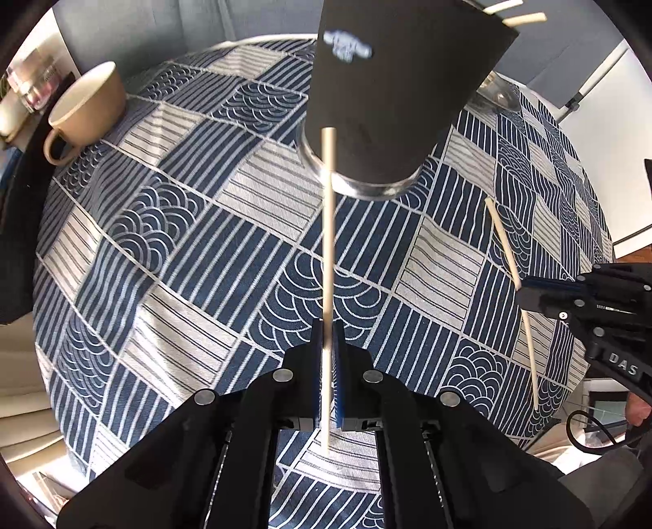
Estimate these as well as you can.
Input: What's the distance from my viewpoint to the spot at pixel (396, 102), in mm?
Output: 107 mm
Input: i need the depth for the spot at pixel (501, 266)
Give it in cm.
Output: 19.8 cm
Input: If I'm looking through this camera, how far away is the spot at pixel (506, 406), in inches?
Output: 6.5 in
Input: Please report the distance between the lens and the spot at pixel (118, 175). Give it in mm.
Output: 166 mm
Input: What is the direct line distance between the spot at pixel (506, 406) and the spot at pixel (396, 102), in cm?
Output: 26.9 cm
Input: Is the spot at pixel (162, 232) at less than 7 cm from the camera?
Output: nope
